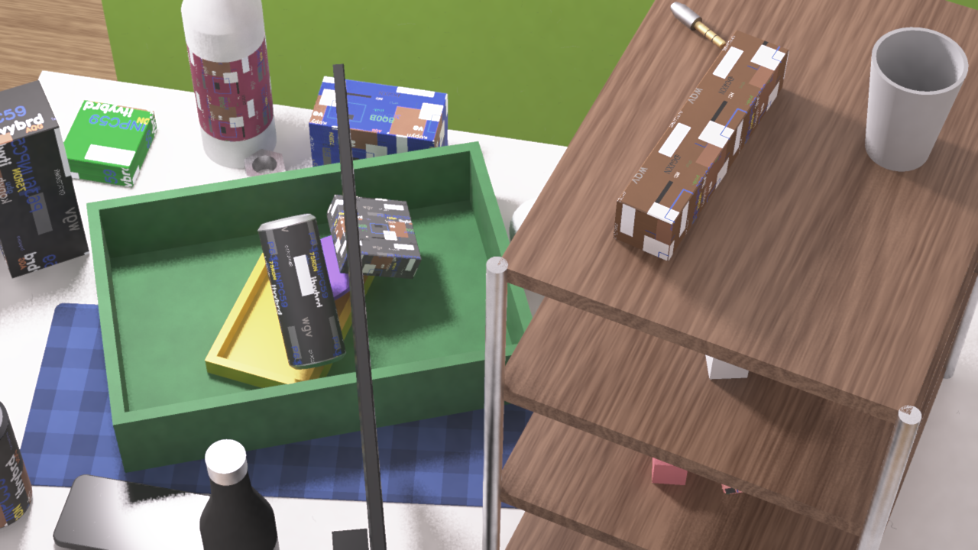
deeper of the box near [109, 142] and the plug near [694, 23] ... The box.
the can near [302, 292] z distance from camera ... 6 ft.
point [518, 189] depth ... 6 ft.
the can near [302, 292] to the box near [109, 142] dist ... 1 ft.
